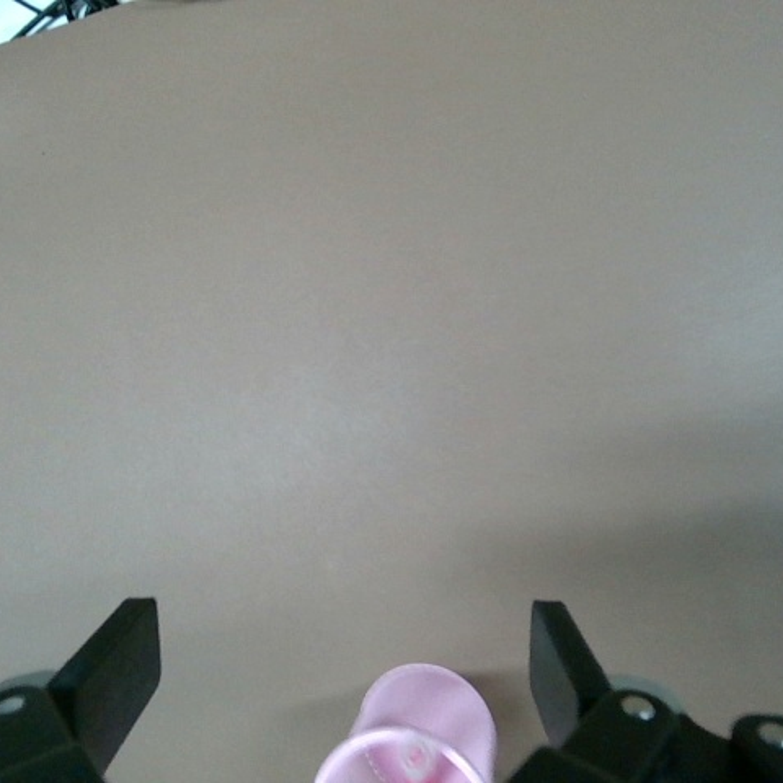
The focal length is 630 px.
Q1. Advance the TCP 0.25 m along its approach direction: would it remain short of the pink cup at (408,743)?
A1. no

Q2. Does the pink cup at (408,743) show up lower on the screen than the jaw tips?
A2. Yes.

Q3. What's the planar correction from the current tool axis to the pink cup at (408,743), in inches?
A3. The in-plane displacement from the gripper axis to the pink cup at (408,743) amounts to 0.8 in to the right and 4.4 in down.

